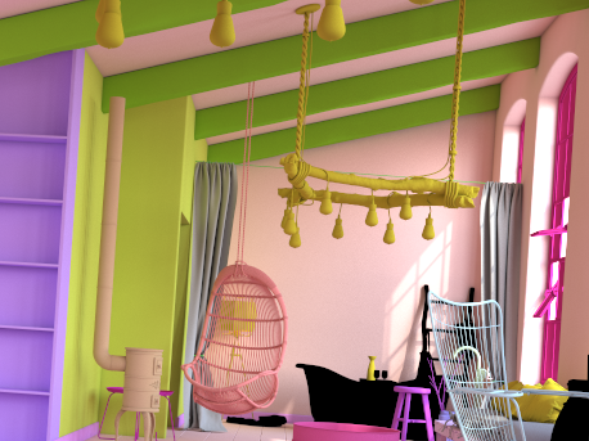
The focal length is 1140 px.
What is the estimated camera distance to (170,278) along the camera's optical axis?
10.4 m

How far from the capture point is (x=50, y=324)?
8.39m

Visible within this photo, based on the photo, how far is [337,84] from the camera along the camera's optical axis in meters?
11.7

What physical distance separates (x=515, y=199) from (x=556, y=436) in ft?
17.3

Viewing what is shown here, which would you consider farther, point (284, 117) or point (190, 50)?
point (284, 117)

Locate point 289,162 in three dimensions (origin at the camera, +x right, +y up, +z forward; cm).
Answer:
(-4, 42, 855)

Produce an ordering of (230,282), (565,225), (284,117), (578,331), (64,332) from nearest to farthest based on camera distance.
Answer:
(64,332) < (578,331) < (230,282) < (565,225) < (284,117)

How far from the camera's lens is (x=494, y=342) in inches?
460

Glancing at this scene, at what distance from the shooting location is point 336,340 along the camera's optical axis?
1361 centimetres

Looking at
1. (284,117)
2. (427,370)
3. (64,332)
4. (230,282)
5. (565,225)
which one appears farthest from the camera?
(427,370)

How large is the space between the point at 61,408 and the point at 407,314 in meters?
6.07

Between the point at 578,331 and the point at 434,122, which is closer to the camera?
the point at 578,331

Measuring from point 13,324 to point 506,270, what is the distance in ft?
17.9

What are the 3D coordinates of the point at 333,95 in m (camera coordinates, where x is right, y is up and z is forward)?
(0.38, 1.23, 11.67)

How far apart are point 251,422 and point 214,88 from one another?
4539mm

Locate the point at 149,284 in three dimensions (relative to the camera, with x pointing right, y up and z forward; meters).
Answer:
(-1.32, -0.59, 10.39)

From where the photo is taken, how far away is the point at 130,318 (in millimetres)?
10354

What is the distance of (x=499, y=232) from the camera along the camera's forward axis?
1182cm

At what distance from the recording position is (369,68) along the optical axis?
453 inches

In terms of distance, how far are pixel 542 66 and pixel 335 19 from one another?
780cm

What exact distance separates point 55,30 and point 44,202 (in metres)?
1.36

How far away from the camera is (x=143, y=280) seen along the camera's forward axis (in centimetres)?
1039
